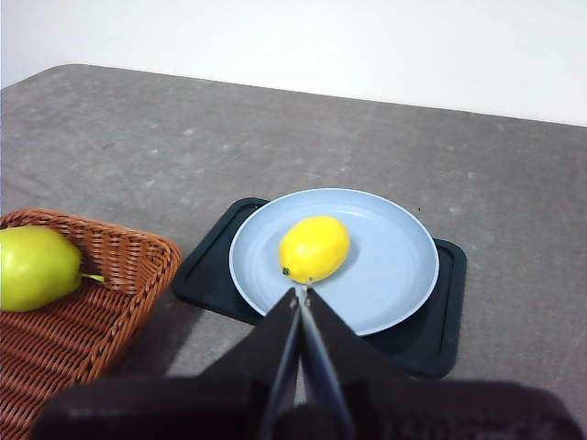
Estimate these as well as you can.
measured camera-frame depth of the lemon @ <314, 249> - 0.362 m.
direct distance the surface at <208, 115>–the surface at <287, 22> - 0.204 m.
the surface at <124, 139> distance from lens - 0.630 m.
